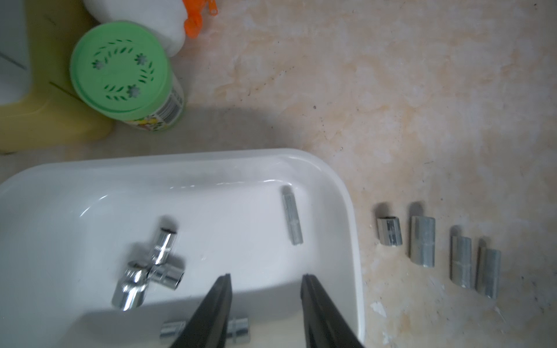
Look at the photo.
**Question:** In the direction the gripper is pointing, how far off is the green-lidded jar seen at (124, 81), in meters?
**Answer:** ~0.10 meters.

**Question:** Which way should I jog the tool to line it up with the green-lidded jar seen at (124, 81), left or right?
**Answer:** Left.

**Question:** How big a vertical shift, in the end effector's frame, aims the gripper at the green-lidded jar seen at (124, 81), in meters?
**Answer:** Up: 0.08 meters.

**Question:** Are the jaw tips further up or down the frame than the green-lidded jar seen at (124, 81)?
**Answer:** Down.

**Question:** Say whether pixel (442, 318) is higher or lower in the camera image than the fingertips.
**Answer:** Lower.

